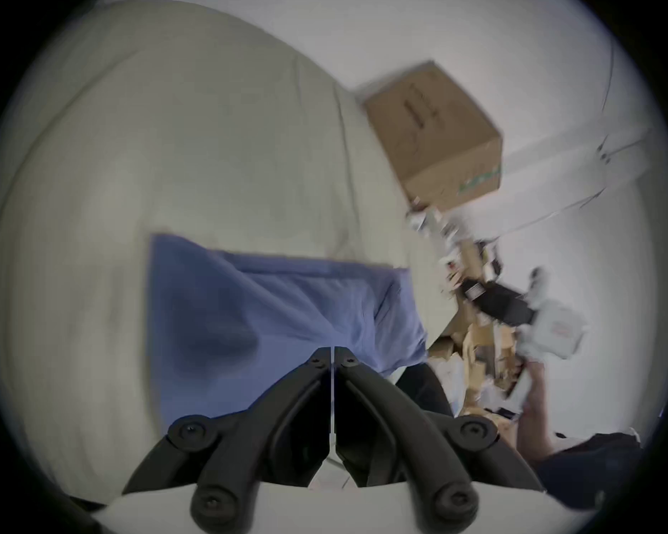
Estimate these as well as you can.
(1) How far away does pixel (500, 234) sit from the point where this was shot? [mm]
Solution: 2188 mm
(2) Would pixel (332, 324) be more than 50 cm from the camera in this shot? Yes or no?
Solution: no
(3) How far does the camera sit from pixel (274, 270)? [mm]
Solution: 195 mm
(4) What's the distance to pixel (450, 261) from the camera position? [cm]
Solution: 108.6 cm
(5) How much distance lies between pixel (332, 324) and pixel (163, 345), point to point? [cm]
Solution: 16.8 cm
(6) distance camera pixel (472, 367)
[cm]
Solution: 117.6 cm
